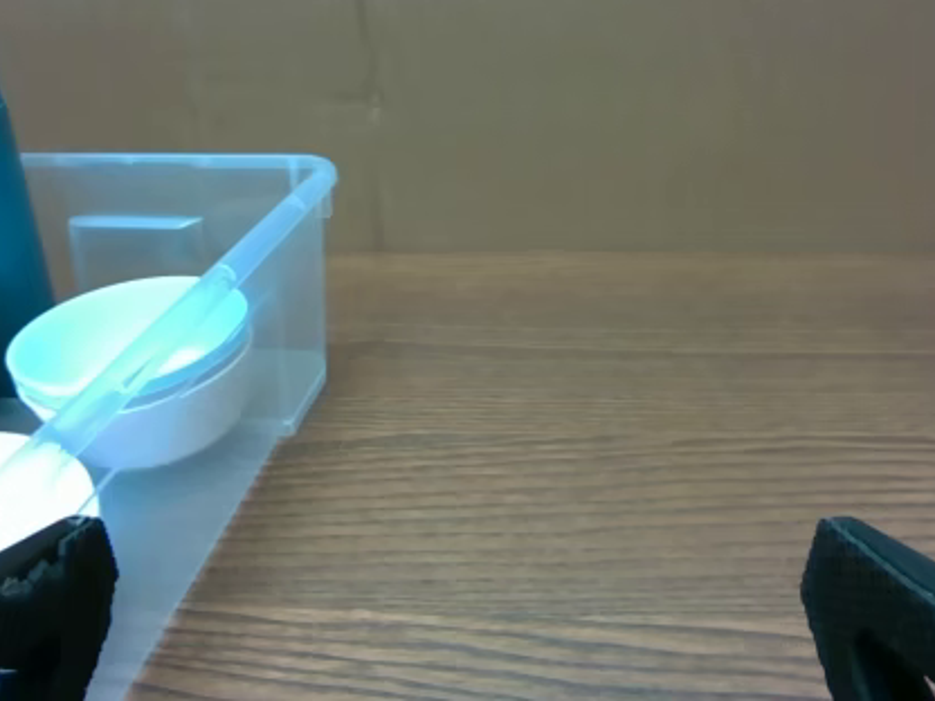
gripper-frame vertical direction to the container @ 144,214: Down.
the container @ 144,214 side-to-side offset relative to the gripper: 19.2 cm to the left.
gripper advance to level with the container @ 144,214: 35.8 cm.
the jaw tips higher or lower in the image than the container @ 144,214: Lower.
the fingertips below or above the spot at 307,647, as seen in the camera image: Above.
